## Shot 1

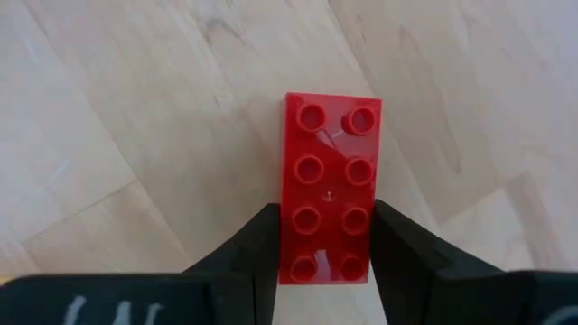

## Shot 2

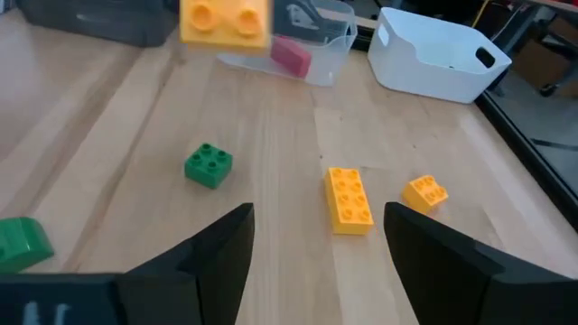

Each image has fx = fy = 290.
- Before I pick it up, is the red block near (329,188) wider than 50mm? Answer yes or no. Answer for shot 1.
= No.
